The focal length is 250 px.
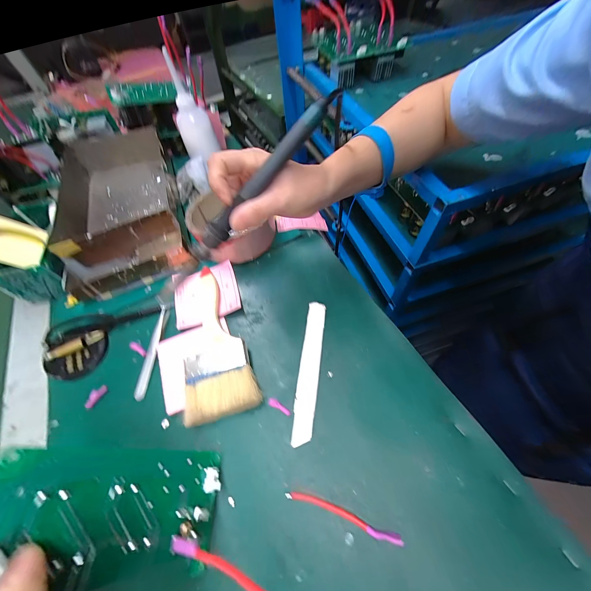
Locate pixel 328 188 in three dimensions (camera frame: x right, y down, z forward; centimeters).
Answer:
(2.9, -9.5, 22.1)

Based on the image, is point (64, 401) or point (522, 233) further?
point (522, 233)

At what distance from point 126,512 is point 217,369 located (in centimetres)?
12.7

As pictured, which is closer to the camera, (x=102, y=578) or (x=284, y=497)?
(x=102, y=578)

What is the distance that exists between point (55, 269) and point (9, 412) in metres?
0.173

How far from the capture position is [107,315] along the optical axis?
0.336 m

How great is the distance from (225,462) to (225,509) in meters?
0.036

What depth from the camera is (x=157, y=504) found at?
180 mm

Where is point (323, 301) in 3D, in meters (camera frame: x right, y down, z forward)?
(0.037, 0.008, 0.327)

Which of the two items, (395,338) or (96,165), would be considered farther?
(96,165)

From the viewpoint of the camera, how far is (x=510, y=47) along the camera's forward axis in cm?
20.1

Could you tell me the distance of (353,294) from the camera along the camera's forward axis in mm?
330

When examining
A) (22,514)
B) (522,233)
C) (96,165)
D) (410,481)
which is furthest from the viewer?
(96,165)

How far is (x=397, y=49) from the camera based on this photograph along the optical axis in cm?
49.1

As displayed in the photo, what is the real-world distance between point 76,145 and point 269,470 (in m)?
0.628

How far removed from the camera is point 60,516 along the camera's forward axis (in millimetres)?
137

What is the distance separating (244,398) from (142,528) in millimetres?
111

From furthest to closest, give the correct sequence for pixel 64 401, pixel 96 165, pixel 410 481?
pixel 96 165
pixel 64 401
pixel 410 481

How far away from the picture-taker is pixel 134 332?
0.323 metres

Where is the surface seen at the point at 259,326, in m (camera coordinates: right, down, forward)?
(-0.046, 0.040, 0.319)

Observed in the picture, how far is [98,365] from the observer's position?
30.5 cm

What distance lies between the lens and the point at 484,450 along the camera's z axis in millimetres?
233
